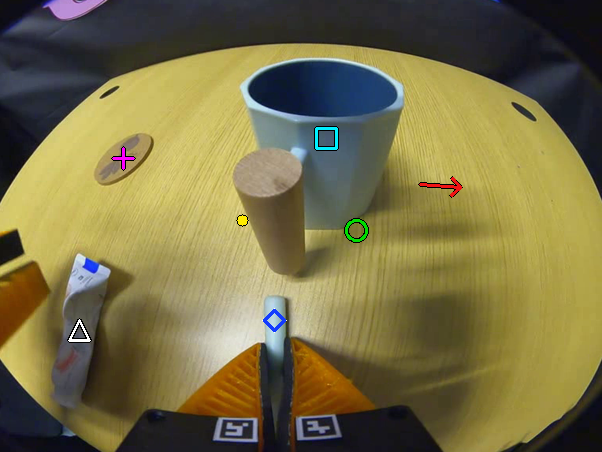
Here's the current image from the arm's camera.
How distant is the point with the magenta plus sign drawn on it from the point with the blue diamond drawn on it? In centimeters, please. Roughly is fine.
about 25 centimetres
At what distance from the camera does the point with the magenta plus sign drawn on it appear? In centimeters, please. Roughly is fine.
about 22 centimetres
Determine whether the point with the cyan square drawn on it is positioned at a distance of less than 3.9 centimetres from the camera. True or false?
false
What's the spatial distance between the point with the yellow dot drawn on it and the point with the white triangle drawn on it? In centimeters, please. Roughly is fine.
about 16 centimetres
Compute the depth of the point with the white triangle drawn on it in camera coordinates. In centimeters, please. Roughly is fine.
about 12 centimetres
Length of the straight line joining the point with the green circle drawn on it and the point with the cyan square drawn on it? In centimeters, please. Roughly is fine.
about 9 centimetres
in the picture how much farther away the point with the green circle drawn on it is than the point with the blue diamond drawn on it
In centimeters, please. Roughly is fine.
about 3 centimetres
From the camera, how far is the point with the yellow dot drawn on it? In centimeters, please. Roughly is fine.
about 18 centimetres
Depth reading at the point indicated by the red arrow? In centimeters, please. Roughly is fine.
about 18 centimetres
